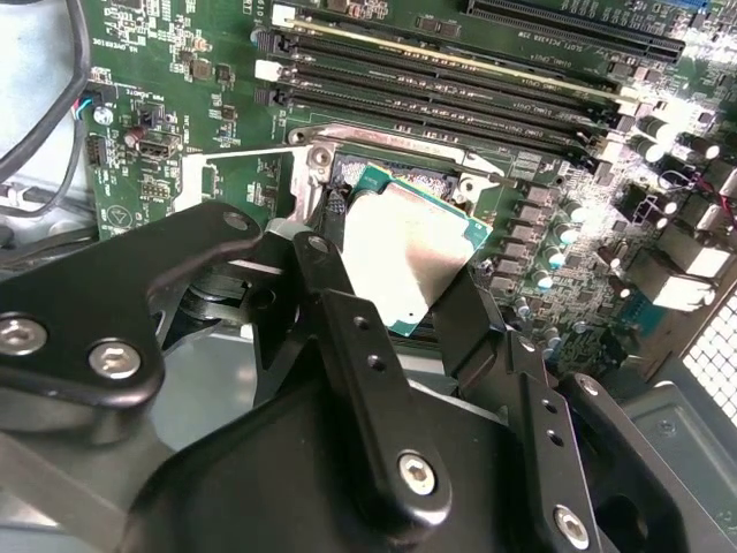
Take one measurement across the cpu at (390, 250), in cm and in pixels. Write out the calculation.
True size ≈ 4.1 cm
Opposite edges: (344, 225), (449, 283)
Size in the image = √((449 − 344)² + (283 − 225)²) = 120 px
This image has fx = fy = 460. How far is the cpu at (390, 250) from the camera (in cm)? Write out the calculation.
Distance = focal length × true size / size in the image = 460 × 4.1 / 120 = 15.7 cm
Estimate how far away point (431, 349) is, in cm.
27.8
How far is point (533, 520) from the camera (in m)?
0.068
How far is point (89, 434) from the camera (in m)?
0.062
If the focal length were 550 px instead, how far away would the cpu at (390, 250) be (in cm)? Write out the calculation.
Distance = focal length × true size / size in the image = 550 × 4.1 / 120 = 18.8 cm
